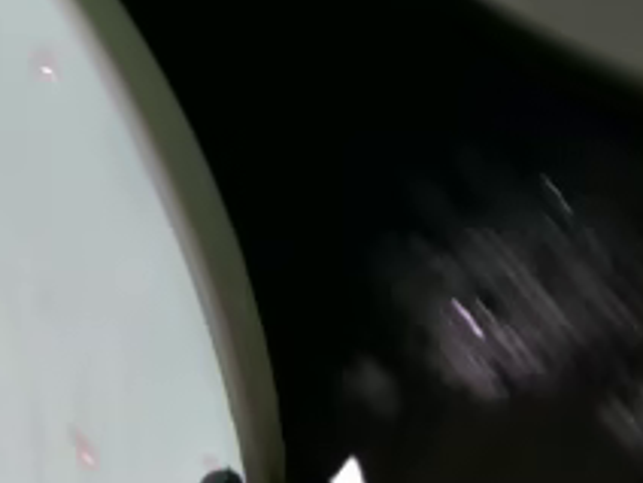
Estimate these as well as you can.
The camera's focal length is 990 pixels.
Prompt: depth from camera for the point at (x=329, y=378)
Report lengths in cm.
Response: I'd estimate 14.1 centimetres.

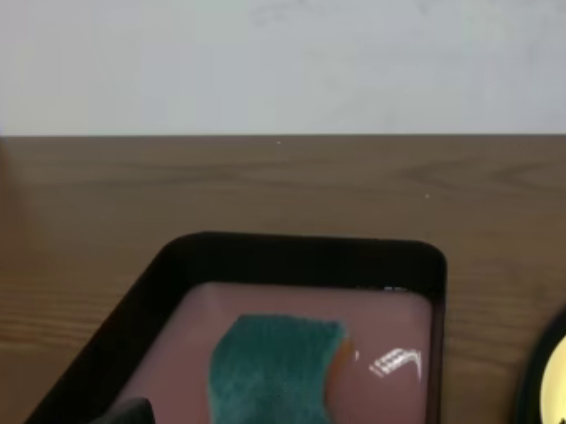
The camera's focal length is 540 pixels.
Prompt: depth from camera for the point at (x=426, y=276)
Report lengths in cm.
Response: I'd estimate 34.1 centimetres.

